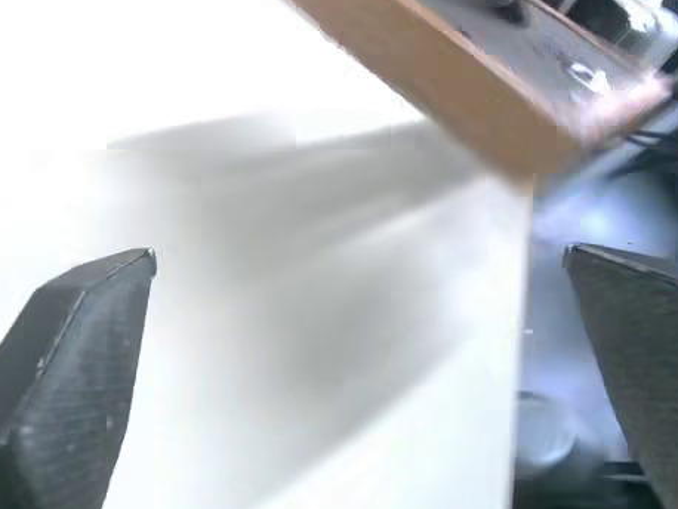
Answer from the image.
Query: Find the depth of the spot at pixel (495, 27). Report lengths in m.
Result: Approximately 0.212 m.
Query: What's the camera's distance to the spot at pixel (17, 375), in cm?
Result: Around 6.0 cm.
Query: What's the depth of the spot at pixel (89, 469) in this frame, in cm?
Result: 6.9 cm from the camera.
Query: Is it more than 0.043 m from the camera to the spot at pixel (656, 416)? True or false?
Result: True.
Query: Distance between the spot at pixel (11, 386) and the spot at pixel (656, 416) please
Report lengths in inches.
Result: Roughly 3.1 in in a straight line.
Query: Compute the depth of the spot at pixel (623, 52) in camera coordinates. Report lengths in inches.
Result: Roughly 10.9 in.
